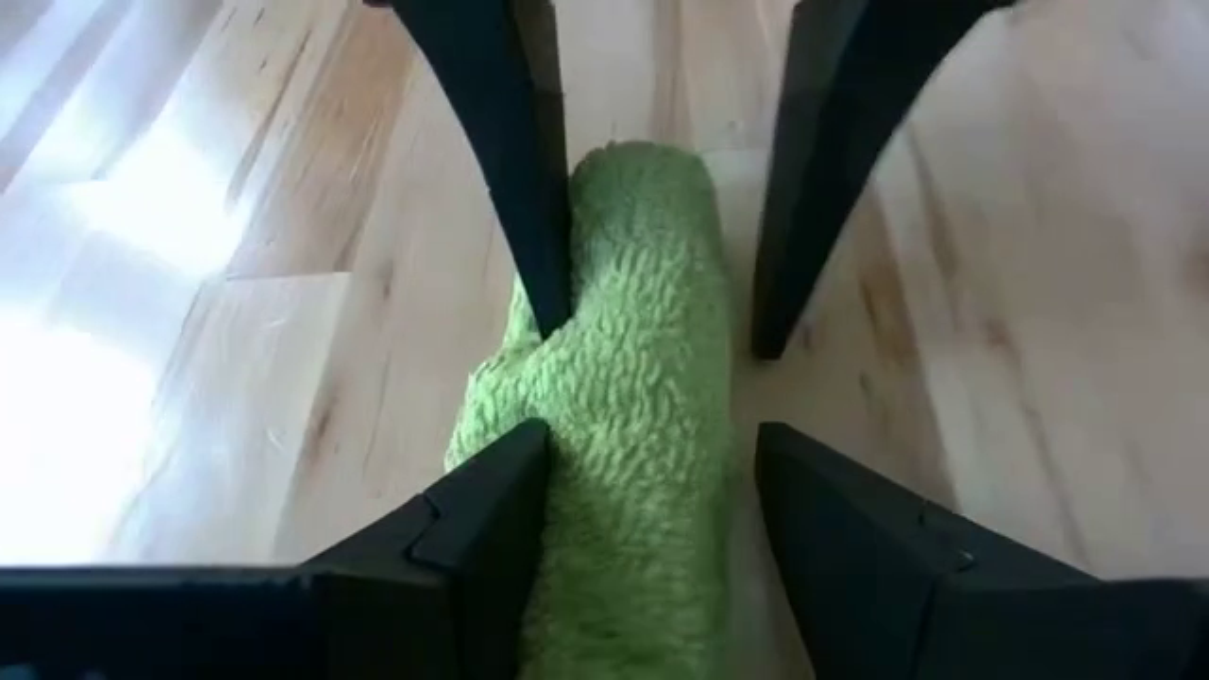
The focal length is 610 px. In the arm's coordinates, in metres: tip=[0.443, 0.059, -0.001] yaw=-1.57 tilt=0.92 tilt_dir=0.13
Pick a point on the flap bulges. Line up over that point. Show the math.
Flap bulges: at (616, 446)
Going straight down, the gripper lands at: (666, 452)
Error right in the image ~ -0.006 m
Error up in the image ~ -0.004 m
Image right, in the arm's axes = (cos(yaw), sin(yaw)) = (cos(-1.57), sin(-1.57)) = (0.001, -1.000)
Image up, in the arm's axes = (-sin(yaw), cos(yaw)) = (1.000, 0.001)
Move = error right * image right + error up * image up = -0.006 * (0.001, -1.000) + (-0.004) * (1.000, 0.001) = (-0.004, 0.006) m
Target = tip + move = (0.443, 0.059) + (-0.004, 0.006) = (0.439, 0.065) m
Length of the move = sqrt((-0.004)**2 + 0.006**2) = 0.007 m
Lined up to begin with (within 0.02 m)? 0.007 < 0.02, so yes
